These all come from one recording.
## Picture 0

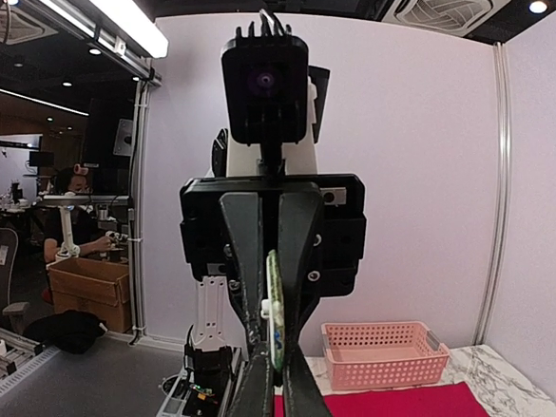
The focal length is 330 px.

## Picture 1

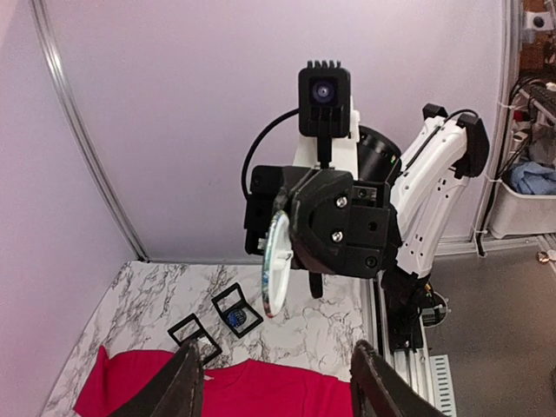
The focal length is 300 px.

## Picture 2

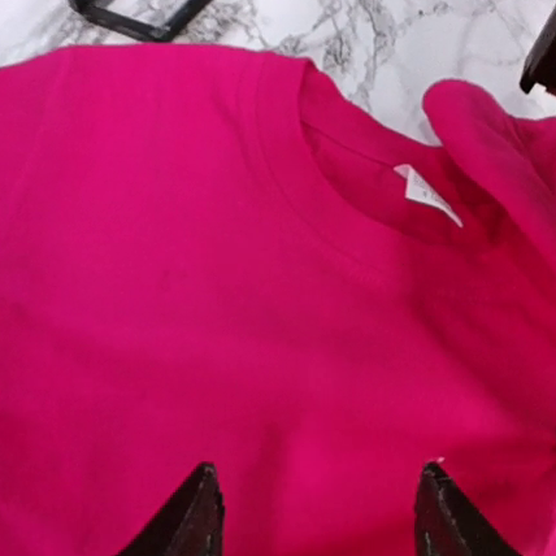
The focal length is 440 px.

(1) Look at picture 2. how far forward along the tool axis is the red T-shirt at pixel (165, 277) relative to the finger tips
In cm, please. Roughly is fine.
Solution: 10
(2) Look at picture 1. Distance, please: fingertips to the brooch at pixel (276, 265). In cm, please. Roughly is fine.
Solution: 3
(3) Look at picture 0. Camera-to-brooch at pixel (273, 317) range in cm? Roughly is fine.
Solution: 9
